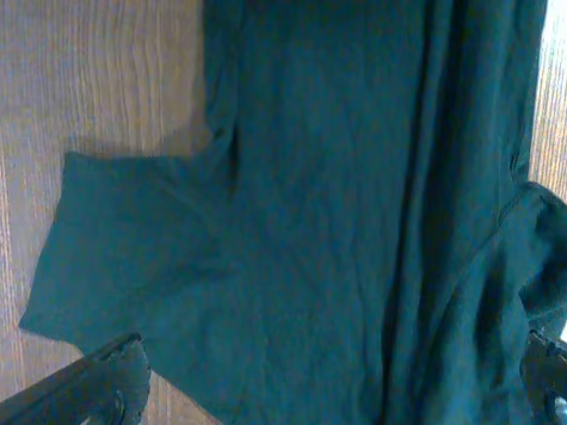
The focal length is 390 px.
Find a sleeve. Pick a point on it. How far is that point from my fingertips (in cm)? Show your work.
Where the fingertips would meet: at (334, 352), depth ~ 9.5 cm
Sleeve: at (110, 263), depth ~ 25.4 cm
Forward = object depth - fingertip depth = 25.4 - 9.5 = 15.9 cm
Right of the fingertips ~ -14.9 cm
Down from the fingertips ~ -0.2 cm
Distance = sqrt(forward**2 + right**2 + down**2) = sqrt(15.9**2 + (-14.9)**2 + (-0.2)**2) = 21.8 cm
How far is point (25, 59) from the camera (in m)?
0.237
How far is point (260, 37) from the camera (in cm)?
22.9
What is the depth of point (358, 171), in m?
0.238
